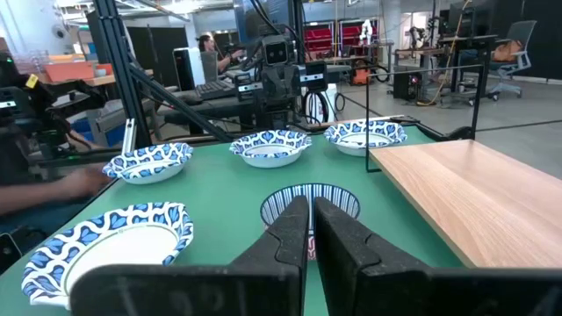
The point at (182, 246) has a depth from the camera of 31.0cm.
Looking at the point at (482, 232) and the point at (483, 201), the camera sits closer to the point at (482, 232).
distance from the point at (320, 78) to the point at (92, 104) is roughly 77.6cm
